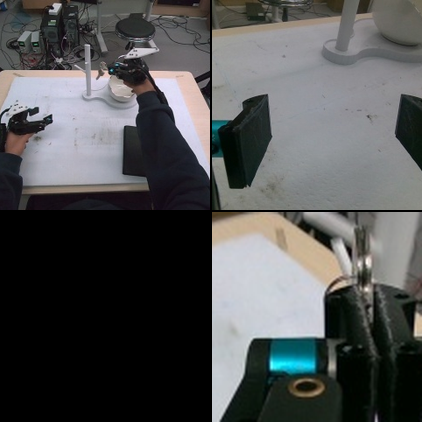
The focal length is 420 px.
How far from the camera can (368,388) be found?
0.088 metres

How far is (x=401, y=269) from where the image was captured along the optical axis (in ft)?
0.697

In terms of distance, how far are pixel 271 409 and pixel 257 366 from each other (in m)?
0.024

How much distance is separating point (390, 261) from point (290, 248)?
0.398m

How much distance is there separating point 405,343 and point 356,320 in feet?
0.056

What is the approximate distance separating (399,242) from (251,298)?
0.306 meters

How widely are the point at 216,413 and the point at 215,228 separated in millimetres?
358

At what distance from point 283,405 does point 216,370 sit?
1.128ft

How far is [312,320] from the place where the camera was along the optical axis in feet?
1.511

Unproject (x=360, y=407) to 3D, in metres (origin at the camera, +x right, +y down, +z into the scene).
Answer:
(0.009, 0.019, 0.089)

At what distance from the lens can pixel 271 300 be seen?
1.596 ft

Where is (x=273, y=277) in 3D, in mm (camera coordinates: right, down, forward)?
(-53, -48, 525)

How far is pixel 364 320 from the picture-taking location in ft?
0.334

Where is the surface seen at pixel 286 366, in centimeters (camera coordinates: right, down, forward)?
(-0.6, 1.1, 9.1)

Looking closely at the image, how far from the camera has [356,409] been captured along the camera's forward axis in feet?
0.293

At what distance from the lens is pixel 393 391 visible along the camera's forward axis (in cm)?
8.7

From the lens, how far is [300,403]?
69 millimetres

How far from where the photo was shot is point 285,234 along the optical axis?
0.630 m
